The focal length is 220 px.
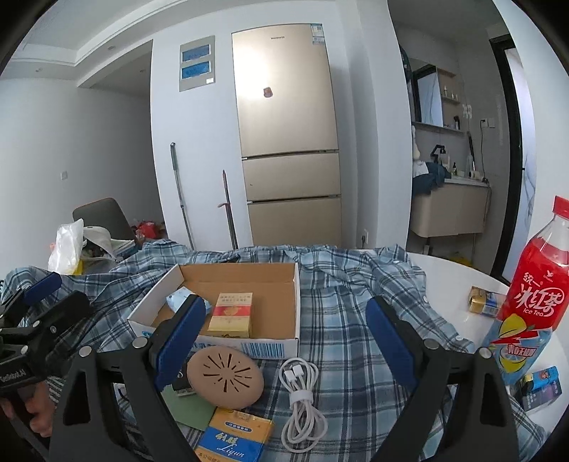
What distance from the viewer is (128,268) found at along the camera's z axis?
410 mm

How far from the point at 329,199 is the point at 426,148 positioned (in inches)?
44.33

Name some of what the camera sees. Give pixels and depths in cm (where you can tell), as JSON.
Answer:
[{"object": "blue plaid shirt", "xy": [349, 305], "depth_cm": 32.2}, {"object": "tan round disc", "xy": [224, 375], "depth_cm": 18.5}, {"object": "white table", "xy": [455, 277], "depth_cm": 34.0}, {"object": "white cable", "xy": [302, 401]}, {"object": "yellow-blue pack", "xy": [234, 437]}, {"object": "red-and-cream cigarette pack", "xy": [231, 314], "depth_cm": 28.8}]

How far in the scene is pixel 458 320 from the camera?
0.240 meters

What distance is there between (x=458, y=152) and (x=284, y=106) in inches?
64.72

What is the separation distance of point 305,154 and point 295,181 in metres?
0.157

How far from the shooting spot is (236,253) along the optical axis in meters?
0.470

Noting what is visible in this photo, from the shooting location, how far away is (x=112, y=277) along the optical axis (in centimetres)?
36.3

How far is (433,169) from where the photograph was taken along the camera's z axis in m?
1.107

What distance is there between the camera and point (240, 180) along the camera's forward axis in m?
1.643

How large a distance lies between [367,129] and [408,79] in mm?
499

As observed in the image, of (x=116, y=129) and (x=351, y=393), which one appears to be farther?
(x=116, y=129)

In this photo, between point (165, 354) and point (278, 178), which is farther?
point (278, 178)

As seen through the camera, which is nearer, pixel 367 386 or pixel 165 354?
pixel 165 354

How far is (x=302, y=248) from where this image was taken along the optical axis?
47.8 cm

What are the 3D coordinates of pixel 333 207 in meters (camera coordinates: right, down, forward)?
(0.273, -0.164, 1.182)

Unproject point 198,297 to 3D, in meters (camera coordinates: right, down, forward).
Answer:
(-0.044, 0.031, 0.104)

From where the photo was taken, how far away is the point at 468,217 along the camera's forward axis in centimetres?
119.0
